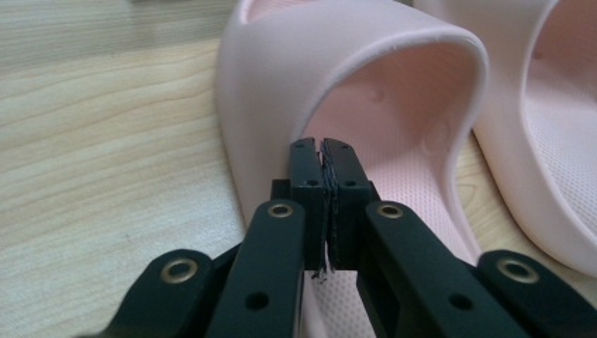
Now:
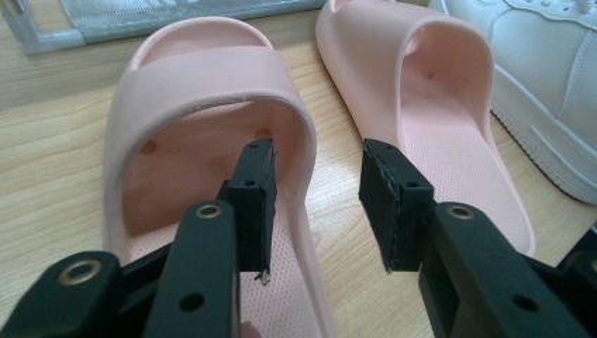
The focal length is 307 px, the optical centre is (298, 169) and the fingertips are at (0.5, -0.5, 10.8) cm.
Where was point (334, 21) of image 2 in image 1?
out of view
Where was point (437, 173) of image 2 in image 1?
[567, 158]
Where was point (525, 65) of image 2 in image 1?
out of view
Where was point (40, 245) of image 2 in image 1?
[159, 190]
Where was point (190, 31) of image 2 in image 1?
out of view
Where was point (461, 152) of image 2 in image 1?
[587, 138]
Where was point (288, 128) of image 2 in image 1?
[429, 86]
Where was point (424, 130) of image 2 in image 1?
[545, 111]
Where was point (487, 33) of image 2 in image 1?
out of view
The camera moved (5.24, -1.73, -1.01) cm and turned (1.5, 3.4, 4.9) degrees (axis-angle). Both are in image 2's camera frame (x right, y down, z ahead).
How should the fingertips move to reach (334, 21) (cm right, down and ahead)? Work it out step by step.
In image 1: out of view, so can't triangulate
Depth by eye ≈ 24.4 cm
Right of the camera = (x - centre x) · depth / focal length = (334 - 298) · 24.4 / 307 = 2.9 cm
Down from the camera = (y - centre y) · depth / focal length = (21 - 169) · 24.4 / 307 = -11.8 cm
Offset = (right, down, depth) - fingertips = (2.9, -11.8, 24.4) - (0.5, -0.5, 10.8) = (2.4, -11.3, 13.6) cm
Between the fingers? no
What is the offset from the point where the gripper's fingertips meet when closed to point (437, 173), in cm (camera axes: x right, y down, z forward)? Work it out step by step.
In image 1: (567, 158)
Lens distortion: small
With the camera's turn undone = (567, 158) rotated by (-1.5, -3.4, -4.9) degrees = (535, 145)
Disparity in x = 535 - 437 = 98 px
Pixels from centre = 535 - 298 = 237 px
Depth = (focal length · move right - pixels from centre · move ahead) / disparity = (307 · 5.24 - 237 · (-1.01)) / 98 = (1608.68 - (-239.37)) / 98 = 1848.05 / 98 = 18.9 cm
Right of the camera = (x - centre x) · depth / focal length = (437 - 298) · 18.9 / 307 = 8.6 cm
Down from the camera = (y - centre y) · depth / focal length = (173 - 169) · 18.9 / 307 = 0.2 cm
Offset = (right, down, depth) - fingertips = (8.6, 0.2, 18.9) - (0.5, -0.5, 10.8) = (8.1, 0.7, 8.1) cm
Between the fingers? no
